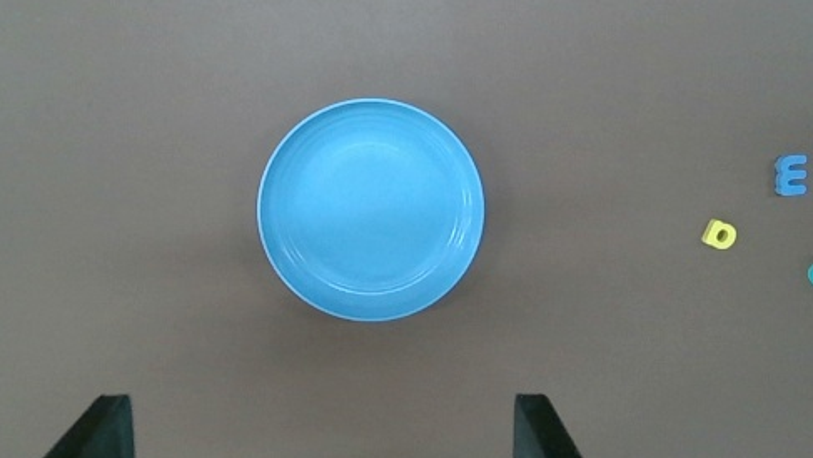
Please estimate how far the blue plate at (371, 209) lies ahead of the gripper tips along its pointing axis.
0.420 m
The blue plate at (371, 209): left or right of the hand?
right
